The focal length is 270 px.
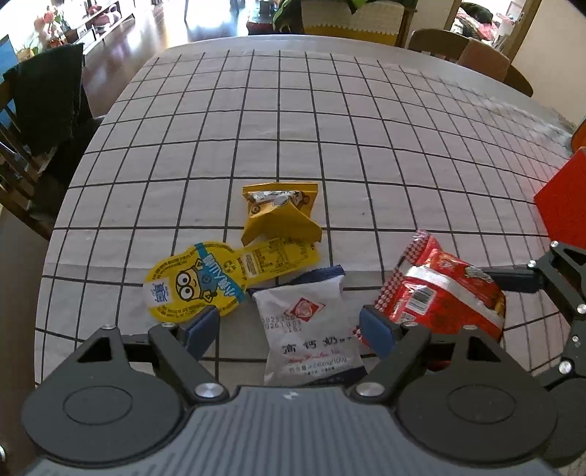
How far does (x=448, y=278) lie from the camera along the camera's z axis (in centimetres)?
16.1

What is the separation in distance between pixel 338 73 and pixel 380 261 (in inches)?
10.72

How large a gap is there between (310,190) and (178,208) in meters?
0.107

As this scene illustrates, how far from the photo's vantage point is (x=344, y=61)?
1.112 feet

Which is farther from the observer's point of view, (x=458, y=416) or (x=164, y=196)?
(x=164, y=196)

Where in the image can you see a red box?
(564,198)

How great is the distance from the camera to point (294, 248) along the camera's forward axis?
18.7cm

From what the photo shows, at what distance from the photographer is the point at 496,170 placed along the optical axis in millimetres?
267

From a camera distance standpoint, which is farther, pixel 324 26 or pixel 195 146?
pixel 324 26

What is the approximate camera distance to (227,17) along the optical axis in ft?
7.314

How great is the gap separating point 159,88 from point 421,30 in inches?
24.59

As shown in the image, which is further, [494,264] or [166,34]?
[166,34]

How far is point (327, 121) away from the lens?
0.877 feet

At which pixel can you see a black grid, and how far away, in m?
[330, 121], 0.268 m

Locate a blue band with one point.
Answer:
[220,273]

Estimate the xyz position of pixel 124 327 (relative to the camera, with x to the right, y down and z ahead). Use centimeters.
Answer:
(-11.8, 6.0, 16.4)

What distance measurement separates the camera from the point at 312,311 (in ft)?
0.530

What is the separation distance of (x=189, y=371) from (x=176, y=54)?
458mm

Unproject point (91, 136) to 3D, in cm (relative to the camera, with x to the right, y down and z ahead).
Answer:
(-64.2, -34.6, 66.4)

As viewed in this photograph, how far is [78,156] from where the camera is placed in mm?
628
